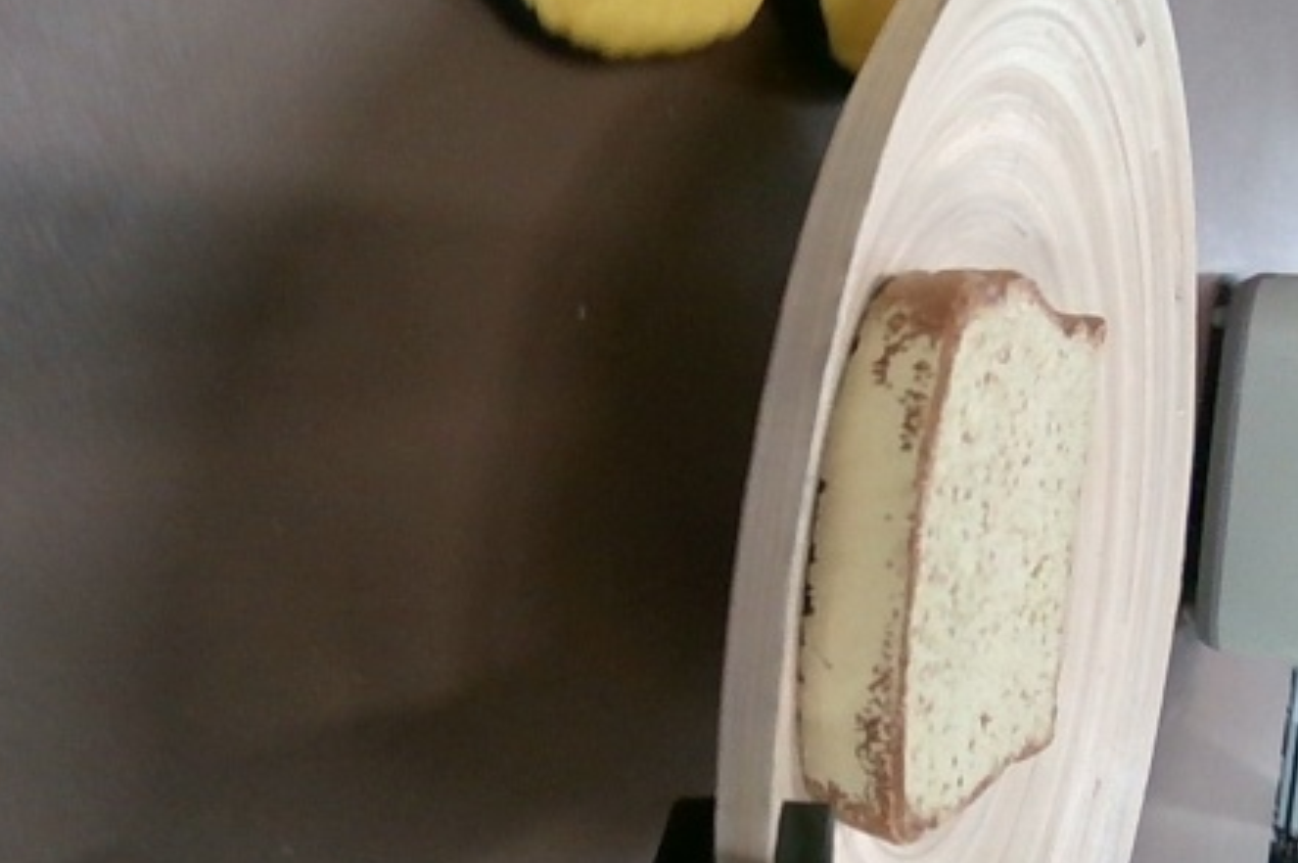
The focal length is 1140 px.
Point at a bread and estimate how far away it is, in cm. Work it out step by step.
Position in the image: (961, 559)
Opposite edges: (903, 842), (979, 272)
Apparent span = √((979 - 903)² + (842 - 272)²) = 575 px
True span ≈ 9.0 cm
Depth = focal length · true span / apparent span = 1140 · 9.0 / 575 = 17.8 cm
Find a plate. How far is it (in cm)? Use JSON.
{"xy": [1105, 115], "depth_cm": 28.3}
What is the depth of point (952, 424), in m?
0.172
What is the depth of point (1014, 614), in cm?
21.5
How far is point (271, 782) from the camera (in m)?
0.167
